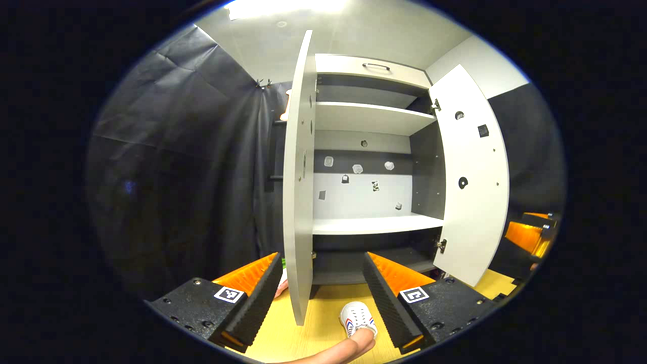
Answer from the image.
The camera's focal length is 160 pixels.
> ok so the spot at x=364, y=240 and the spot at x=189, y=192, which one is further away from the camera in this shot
When the spot at x=364, y=240 and the spot at x=189, y=192 are compared by camera distance, the farther is the spot at x=364, y=240.
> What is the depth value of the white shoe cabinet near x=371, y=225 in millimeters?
Along the camera's viewing axis, the white shoe cabinet near x=371, y=225 is 486mm out.
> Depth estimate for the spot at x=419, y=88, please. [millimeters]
The camera sees the spot at x=419, y=88 at a depth of 474mm.
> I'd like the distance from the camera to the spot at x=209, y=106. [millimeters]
The distance from the camera to the spot at x=209, y=106 is 501mm.
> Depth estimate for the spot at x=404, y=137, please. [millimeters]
The camera sees the spot at x=404, y=137 at a depth of 716mm.
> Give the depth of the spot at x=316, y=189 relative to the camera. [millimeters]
The spot at x=316, y=189 lies at roughly 716mm from the camera.
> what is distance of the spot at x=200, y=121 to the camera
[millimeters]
The camera is separated from the spot at x=200, y=121 by 478mm.
